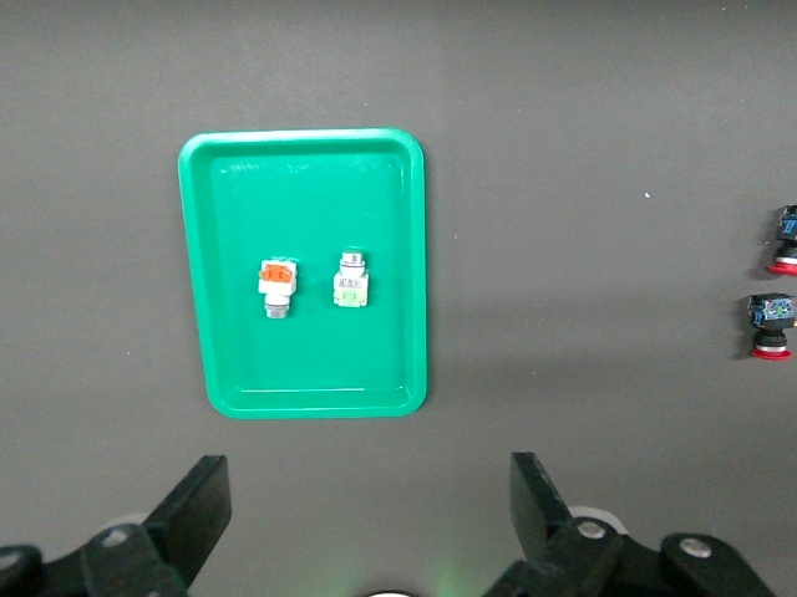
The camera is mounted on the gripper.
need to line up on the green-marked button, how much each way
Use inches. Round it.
left 2 in and up 2 in

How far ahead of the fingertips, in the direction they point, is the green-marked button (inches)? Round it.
15 in

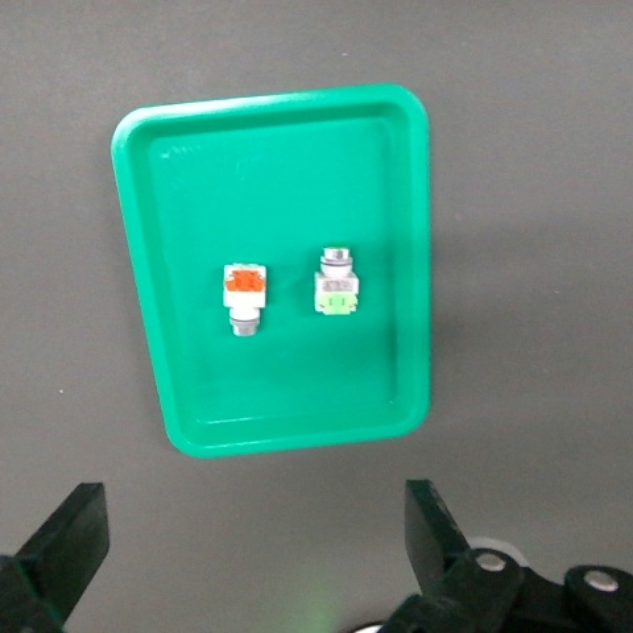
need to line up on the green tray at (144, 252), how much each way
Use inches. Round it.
left 5 in and up 4 in

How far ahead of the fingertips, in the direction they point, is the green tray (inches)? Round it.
12 in

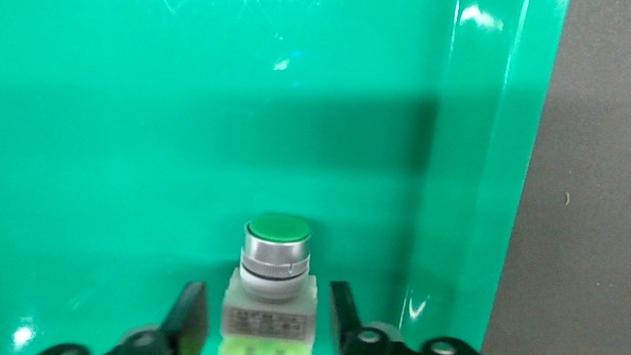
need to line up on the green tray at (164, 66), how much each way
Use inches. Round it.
left 2 in and up 4 in

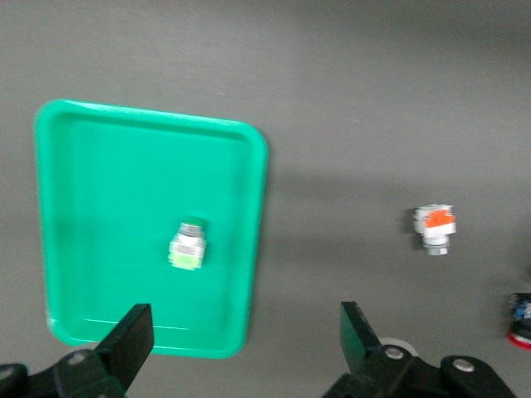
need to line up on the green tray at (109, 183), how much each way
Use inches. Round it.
left 8 in and up 3 in

